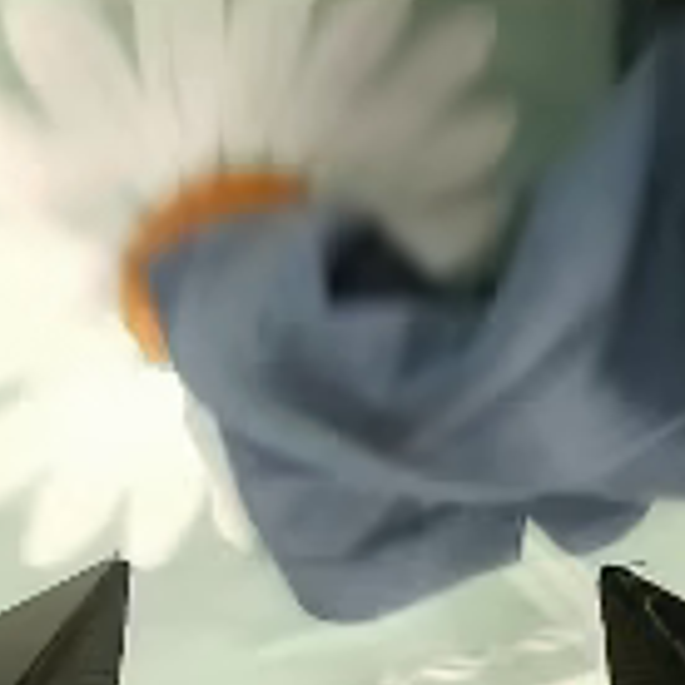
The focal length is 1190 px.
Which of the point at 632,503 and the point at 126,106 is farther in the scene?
the point at 632,503

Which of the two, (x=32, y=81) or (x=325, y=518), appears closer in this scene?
(x=32, y=81)

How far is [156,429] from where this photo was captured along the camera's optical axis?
21.3 cm

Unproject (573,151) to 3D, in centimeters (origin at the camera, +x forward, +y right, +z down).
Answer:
(23.7, 4.6, -3.8)

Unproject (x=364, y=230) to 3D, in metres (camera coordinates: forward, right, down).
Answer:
(0.218, 0.004, -0.020)

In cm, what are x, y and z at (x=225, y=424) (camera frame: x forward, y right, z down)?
(22.0, -2.1, 1.5)

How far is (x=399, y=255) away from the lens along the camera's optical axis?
225 mm

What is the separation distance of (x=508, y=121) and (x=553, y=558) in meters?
0.131

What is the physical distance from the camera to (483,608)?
0.985 ft

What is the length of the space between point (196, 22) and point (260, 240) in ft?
0.116

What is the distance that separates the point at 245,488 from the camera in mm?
232

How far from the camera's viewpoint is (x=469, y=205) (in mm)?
229

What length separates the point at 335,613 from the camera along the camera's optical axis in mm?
265

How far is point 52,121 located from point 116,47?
0.57 inches

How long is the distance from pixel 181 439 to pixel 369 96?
0.228ft

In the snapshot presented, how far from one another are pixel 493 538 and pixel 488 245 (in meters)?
0.082

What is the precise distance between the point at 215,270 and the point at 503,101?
0.065 m

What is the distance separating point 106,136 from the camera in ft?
0.601

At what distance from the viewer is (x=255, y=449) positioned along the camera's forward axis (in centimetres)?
22.7

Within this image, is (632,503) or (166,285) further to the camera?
(632,503)

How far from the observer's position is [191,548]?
0.233 meters
